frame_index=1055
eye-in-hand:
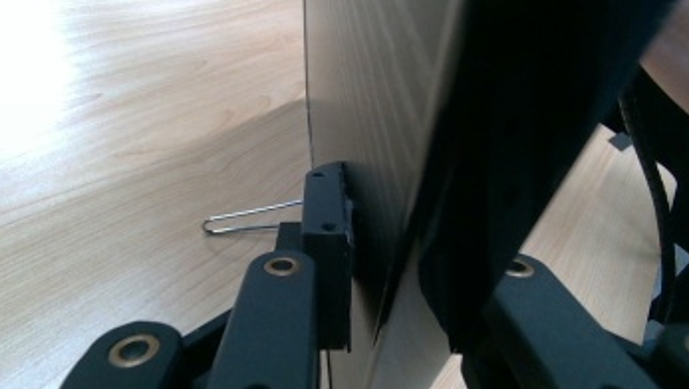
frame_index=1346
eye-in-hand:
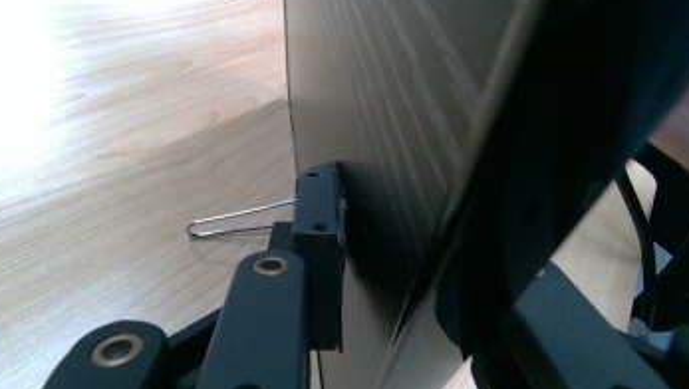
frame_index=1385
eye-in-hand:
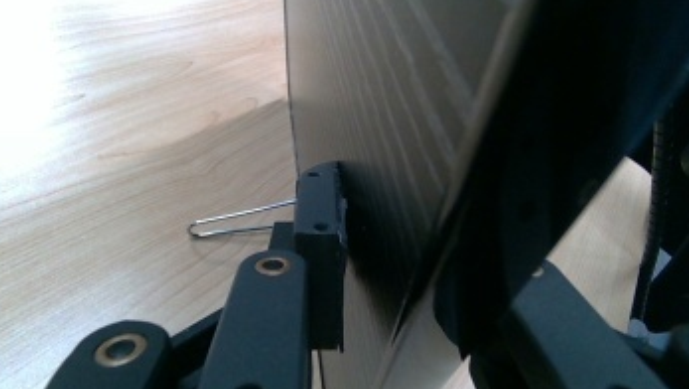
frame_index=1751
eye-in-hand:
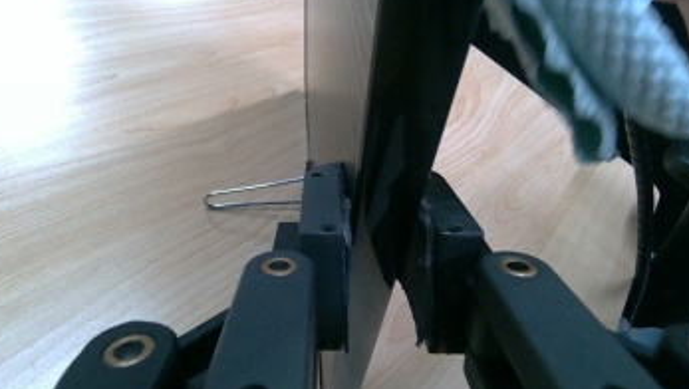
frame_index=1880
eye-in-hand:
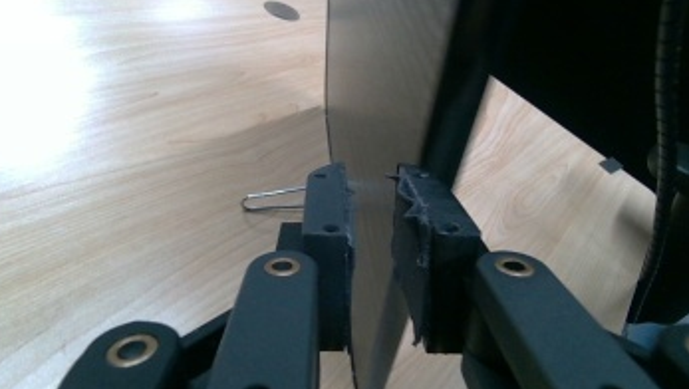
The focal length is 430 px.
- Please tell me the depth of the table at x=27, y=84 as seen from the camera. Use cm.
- 31.5 cm
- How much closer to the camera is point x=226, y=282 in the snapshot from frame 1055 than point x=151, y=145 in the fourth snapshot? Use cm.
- 4.8 cm
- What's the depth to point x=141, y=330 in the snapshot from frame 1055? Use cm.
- 6.4 cm
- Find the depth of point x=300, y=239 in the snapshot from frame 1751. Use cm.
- 7.9 cm
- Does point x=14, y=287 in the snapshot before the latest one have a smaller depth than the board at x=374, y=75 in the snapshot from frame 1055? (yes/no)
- No
